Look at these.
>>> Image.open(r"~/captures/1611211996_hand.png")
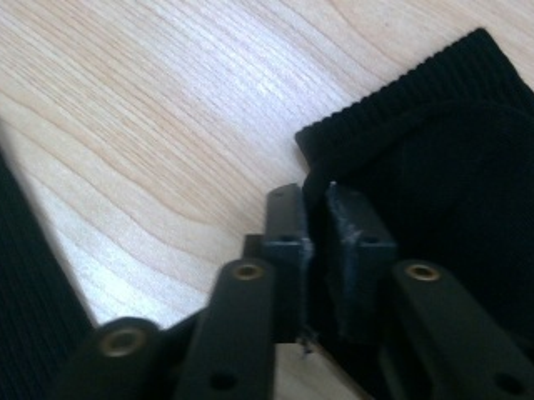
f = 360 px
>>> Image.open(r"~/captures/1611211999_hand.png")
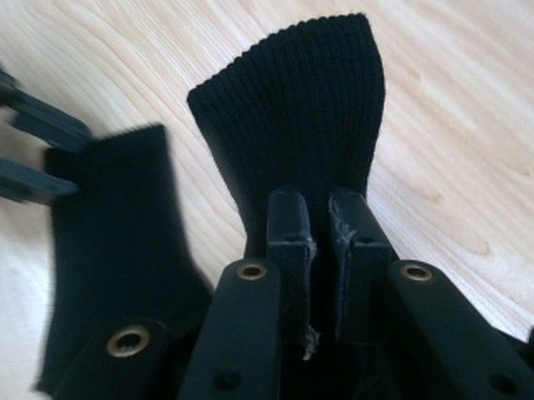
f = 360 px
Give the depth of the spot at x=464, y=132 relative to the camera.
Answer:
244 millimetres or so.
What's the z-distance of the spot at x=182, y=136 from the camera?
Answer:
The spot at x=182, y=136 sits about 236 millimetres away.
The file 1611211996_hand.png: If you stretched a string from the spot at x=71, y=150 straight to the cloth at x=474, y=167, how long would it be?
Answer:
Close to 124 millimetres.
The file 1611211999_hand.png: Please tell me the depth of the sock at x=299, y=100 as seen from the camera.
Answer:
The sock at x=299, y=100 sits about 104 millimetres away.
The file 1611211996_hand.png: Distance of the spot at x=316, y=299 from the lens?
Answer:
The camera is 91 millimetres from the spot at x=316, y=299.
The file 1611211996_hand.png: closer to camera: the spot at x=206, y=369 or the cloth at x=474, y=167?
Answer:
Closer: the spot at x=206, y=369
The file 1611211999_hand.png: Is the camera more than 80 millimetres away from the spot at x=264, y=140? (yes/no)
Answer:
Yes
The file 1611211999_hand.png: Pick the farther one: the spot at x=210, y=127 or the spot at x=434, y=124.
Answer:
The spot at x=434, y=124 is deeper.
